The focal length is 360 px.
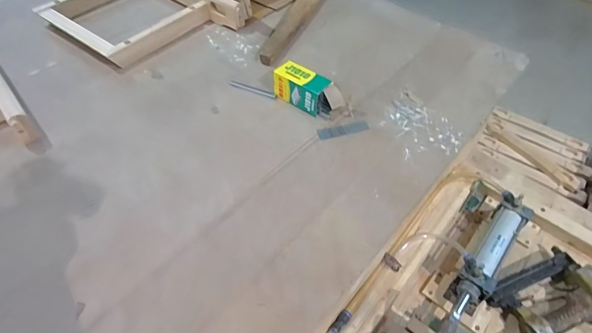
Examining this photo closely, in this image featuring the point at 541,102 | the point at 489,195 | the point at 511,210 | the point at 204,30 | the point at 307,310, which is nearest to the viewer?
the point at 307,310

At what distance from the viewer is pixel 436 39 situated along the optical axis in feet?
2.976

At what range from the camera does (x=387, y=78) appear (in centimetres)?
82.0

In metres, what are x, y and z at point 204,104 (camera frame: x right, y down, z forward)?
(-0.189, -0.130, 0.775)

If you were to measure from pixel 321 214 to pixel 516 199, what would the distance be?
399 millimetres

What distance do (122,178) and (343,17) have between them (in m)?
0.690

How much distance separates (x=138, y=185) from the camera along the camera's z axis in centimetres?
64.0

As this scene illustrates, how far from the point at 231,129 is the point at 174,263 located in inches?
11.26

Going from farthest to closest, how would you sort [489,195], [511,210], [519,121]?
[519,121] → [489,195] → [511,210]

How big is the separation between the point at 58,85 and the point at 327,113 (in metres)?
0.575

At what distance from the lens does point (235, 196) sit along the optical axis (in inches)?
24.61

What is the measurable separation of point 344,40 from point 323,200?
49.0cm

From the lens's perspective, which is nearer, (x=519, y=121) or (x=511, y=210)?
(x=511, y=210)

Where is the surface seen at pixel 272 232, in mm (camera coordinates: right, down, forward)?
(-36, 107, 581)

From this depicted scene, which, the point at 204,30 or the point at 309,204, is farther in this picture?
the point at 204,30

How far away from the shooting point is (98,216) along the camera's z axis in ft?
1.988

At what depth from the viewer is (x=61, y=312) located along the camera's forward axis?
0.519 metres

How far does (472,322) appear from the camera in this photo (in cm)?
61.5

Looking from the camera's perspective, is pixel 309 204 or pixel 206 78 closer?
pixel 309 204

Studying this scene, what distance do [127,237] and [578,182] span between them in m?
1.660

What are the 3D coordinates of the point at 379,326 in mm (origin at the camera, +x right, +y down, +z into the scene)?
(137, 259, 562)

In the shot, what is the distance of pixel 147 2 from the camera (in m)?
1.077

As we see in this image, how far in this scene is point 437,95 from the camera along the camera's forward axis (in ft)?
2.561
